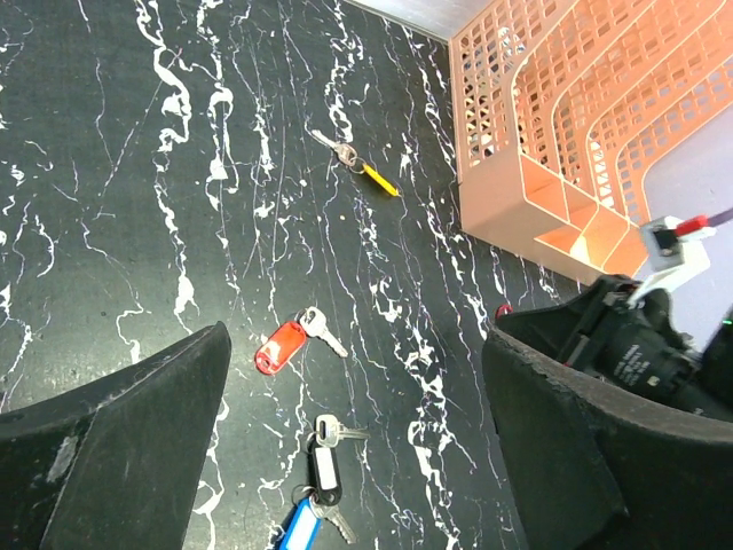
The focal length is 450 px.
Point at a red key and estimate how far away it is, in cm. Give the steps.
Location: (289, 338)
Endpoints: (259, 369), (302, 326)
Size in pixels = √((302 - 259)² + (369 - 326)²) = 61 px
Real size ≈ 4.8 cm
Distance from the camera = focal length · real size / size in pixels = 450 · 4.8 / 61 = 35.4 cm
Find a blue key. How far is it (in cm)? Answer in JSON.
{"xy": [301, 533], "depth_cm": 31.0}
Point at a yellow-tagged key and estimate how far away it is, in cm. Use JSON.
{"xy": [370, 171], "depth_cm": 45.7}
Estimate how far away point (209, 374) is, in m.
0.13
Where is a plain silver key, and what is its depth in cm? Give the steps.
Location: (312, 320)
Endpoints: (306, 311), (339, 355)
Size in pixels = √((339 - 306)² + (355 - 311)²) = 55 px
Real size ≈ 4.7 cm
Distance from the camera = focal length · real size / size in pixels = 450 · 4.7 / 55 = 38.5 cm
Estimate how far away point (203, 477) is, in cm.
29.0
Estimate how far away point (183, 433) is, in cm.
11.1
